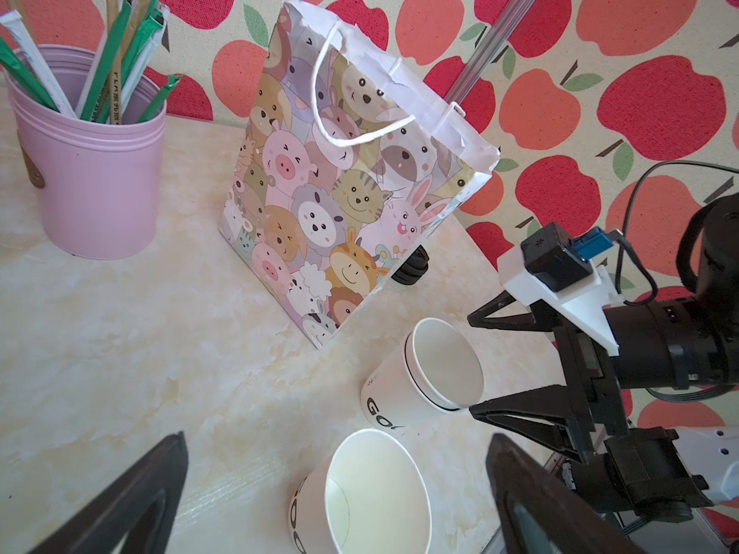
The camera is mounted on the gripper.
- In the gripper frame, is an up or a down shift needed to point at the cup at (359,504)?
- down
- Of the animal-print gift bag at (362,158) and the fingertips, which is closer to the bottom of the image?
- the fingertips
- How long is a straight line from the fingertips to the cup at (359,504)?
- 27.6 cm
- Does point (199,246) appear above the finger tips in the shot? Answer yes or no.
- yes
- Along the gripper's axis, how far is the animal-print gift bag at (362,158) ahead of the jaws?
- 22.2 cm
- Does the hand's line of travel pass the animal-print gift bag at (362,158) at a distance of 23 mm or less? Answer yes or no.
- no
